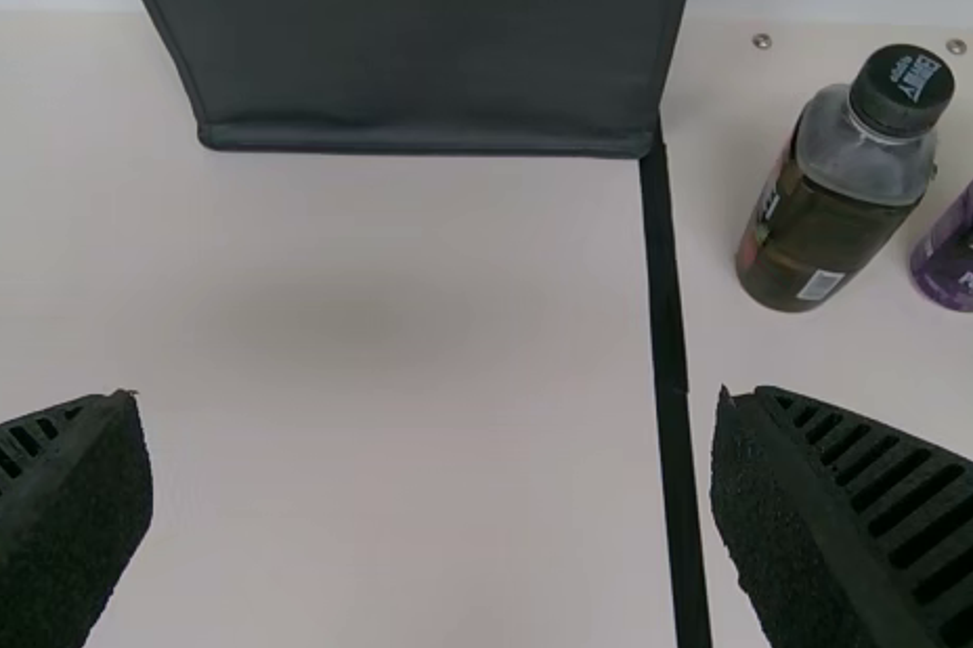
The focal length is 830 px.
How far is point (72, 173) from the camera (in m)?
0.53
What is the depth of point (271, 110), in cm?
51.8
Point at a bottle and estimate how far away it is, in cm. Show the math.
Position in the image: (854, 170)
Edges: (787, 148), (910, 210)
Span in pixels = sqrt((910 - 787)**2 + (210 - 148)**2) = 138 px
Physical span ~ 6.5 cm
Depth = focal length * physical span / span in pixels = 830 * 6.5 / 138 = 39.1 cm
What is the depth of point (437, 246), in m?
0.51
